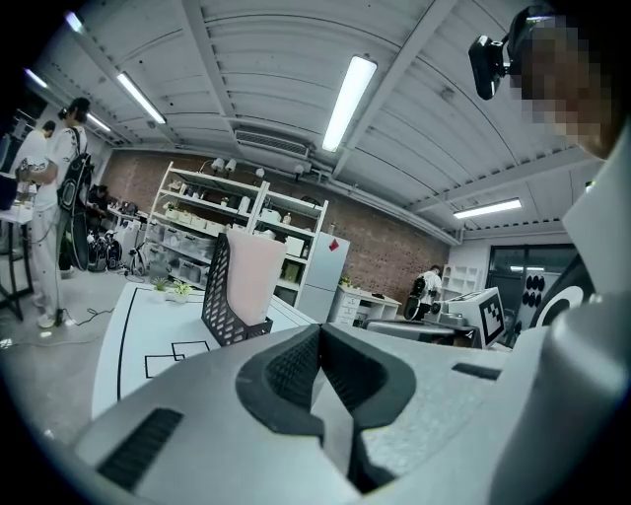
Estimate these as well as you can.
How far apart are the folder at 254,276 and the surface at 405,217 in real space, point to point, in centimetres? 353.2 cm
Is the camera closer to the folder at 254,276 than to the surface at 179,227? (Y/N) Y
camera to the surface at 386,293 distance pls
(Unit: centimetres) 334.1 cm
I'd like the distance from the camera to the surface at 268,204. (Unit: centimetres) 272.7 cm
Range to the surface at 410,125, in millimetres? 1330 mm
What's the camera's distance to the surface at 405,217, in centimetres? 303.5 cm
